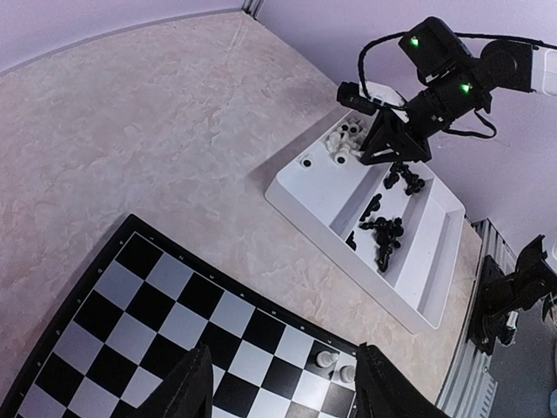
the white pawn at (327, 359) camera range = 10.3 inches.
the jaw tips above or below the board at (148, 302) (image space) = Below.
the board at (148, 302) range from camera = 8.9 inches.
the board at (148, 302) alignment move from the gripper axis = Left: 4.2 inches, then down: 3.2 inches.
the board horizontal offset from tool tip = Left: 4.2 inches.
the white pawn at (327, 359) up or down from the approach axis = Down.
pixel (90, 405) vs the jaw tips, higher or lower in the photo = Lower.
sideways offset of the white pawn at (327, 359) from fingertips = Right: 1.7 inches.
